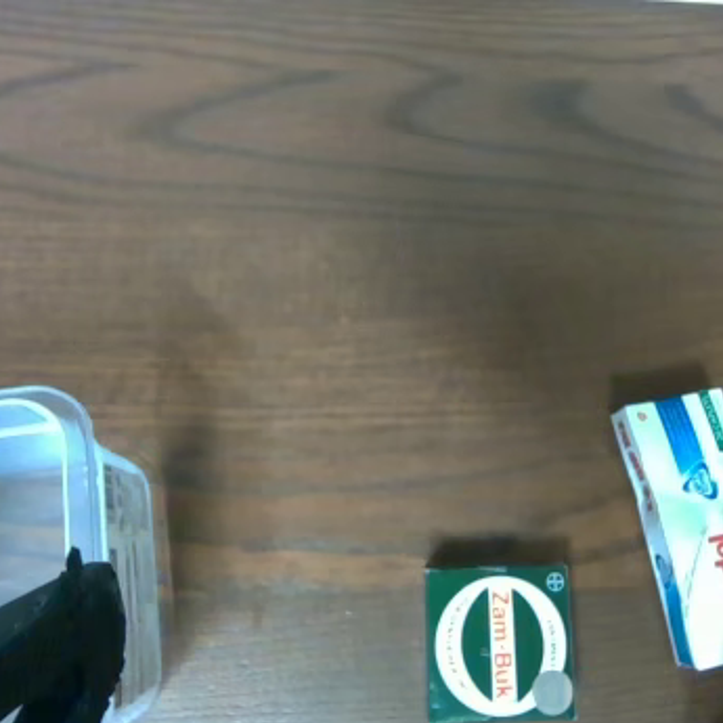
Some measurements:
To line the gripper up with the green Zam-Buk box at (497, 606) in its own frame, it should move 16mm to the right and 140mm down.
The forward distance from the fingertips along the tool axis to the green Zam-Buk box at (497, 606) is 151mm.
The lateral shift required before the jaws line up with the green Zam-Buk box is 16mm to the right.
